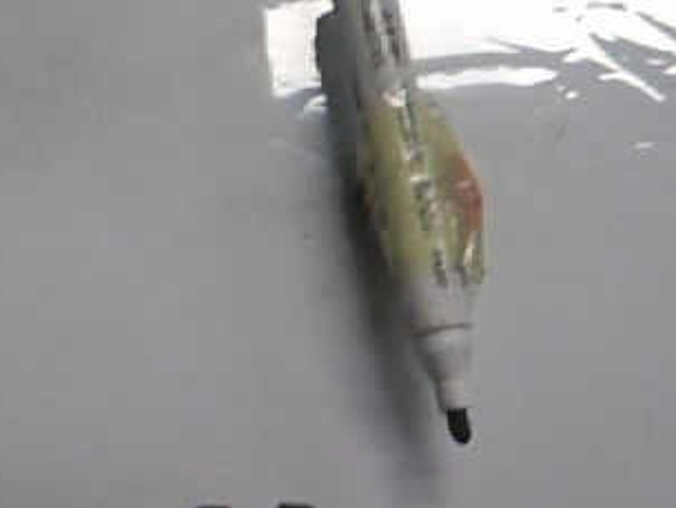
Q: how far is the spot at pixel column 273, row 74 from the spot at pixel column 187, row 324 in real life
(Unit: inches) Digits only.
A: 2.8
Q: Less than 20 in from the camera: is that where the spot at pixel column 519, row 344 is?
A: yes
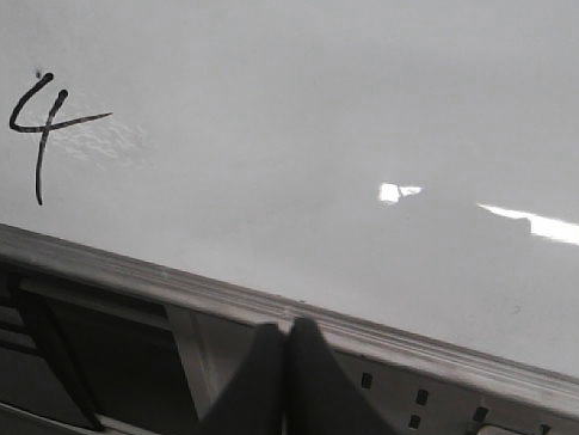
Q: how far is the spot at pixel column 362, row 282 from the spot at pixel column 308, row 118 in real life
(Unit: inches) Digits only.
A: 3.5
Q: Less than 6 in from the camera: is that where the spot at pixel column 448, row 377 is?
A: no
